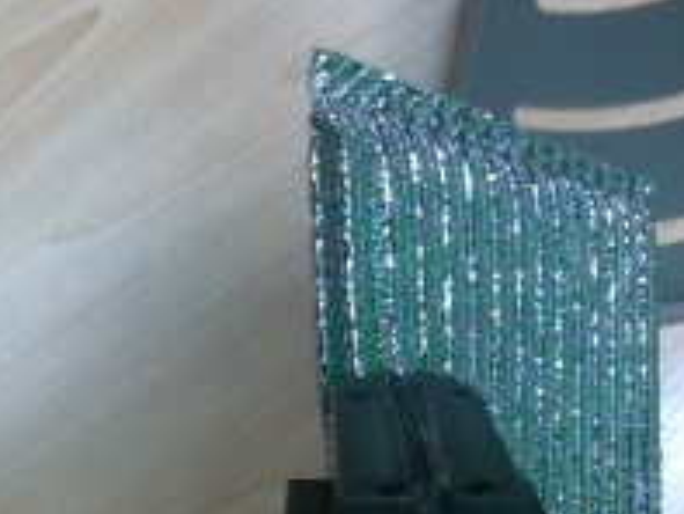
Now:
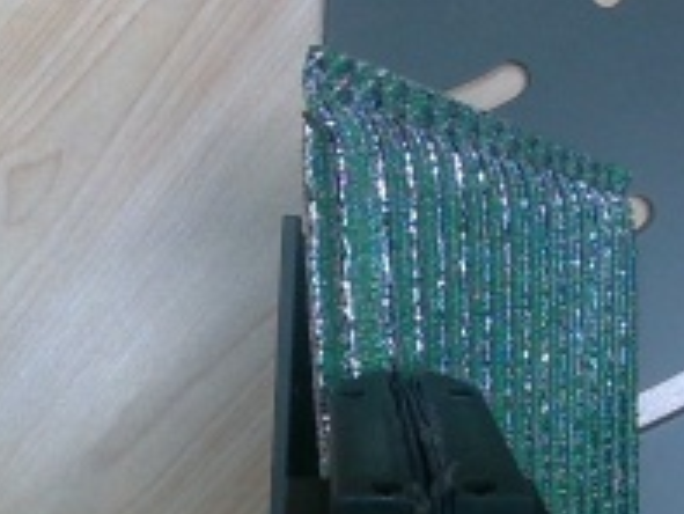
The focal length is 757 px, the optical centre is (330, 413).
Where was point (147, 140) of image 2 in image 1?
out of view
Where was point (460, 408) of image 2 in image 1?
on the gripper
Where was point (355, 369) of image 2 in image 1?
moved
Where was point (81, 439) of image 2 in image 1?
[277, 57]
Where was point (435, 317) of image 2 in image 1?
moved
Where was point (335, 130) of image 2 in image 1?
moved
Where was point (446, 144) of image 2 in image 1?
moved
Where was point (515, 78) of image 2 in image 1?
out of view
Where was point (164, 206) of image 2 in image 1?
out of view
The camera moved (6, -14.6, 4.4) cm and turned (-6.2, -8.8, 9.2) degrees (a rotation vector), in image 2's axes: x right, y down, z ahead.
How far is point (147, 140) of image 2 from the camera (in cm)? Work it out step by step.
Match in image 1: out of view, so can't triangulate
Estimated depth ≈ 17.9 cm
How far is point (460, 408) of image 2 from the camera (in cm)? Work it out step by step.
Match in image 1: it moves with the camera, so can't triangulate
Estimated depth ≈ 10.4 cm
